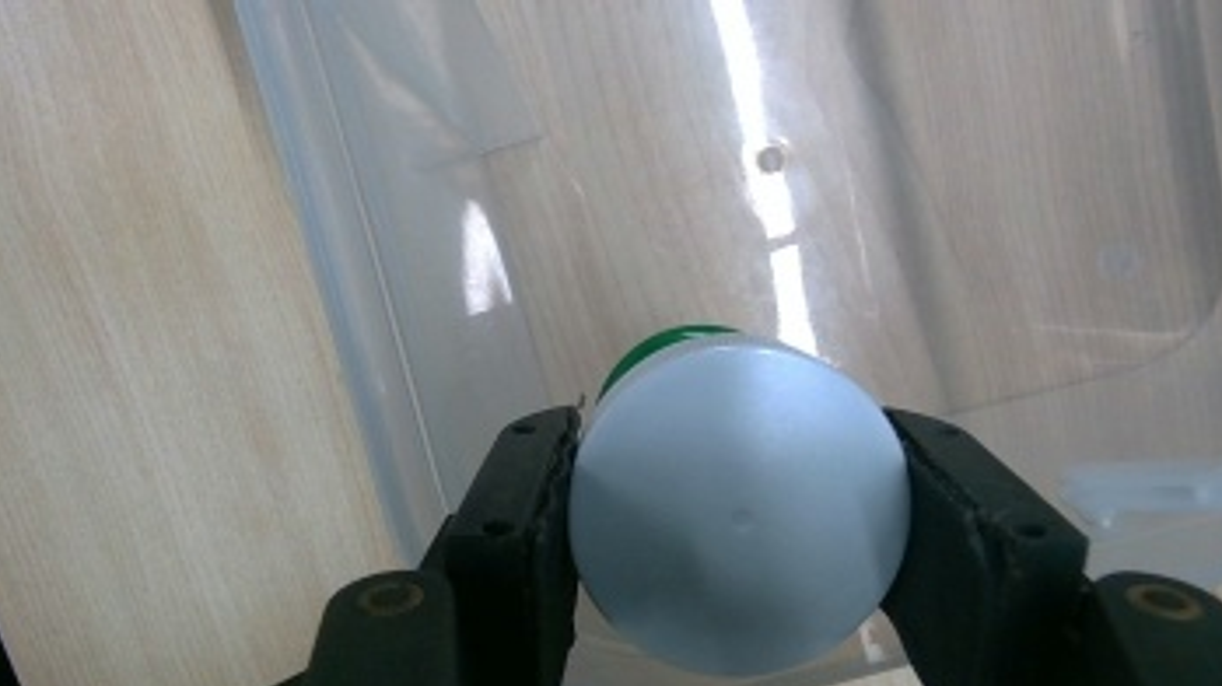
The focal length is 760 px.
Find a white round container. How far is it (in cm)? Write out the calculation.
Position in the image: (737, 505)
Opposite edges: (740, 334), (740, 677)
Span in the image = 677 − 334 = 343 px
True span ≈ 4.0 cm
Depth = focal length × true span / span in the image = 760 × 4.0 / 343 = 8.9 cm
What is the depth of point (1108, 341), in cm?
19.2
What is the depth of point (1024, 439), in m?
0.196
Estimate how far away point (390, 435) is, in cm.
19.3
